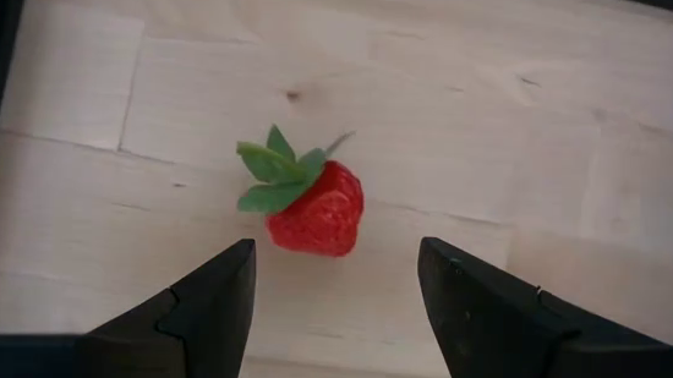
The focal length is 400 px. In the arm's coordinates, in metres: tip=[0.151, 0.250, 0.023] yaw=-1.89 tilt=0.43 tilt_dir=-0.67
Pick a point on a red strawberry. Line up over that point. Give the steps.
Red strawberry: pixel (312, 208)
Going straight down, the gripper lands at: (321, 251)
Gap right in the picture ≈ -0.003 m
Gap up in the picture ≈ 0.013 m
Picture right, in the arm's axes = (cos(yaw), sin(yaw)) = (cos(-1.89), sin(-1.89)) = (-0.314, -0.949)
Picture up, in the arm's axes = (-sin(yaw), cos(yaw)) = (0.949, -0.314)
Move = gap right * picture right + gap up * picture up = -0.003 * (-0.314, -0.949) + 0.013 * (0.949, -0.314) = (0.013, -0.001) m
New position = tip + move = (0.151, 0.250) + (0.013, -0.001) = (0.164, 0.249) m
Distance to move = sqrt(0.013^2 + (-0.001)^2) = 0.013 m
Lined up before moving (within 0.02 m)? 0.013 < 0.02, so yes
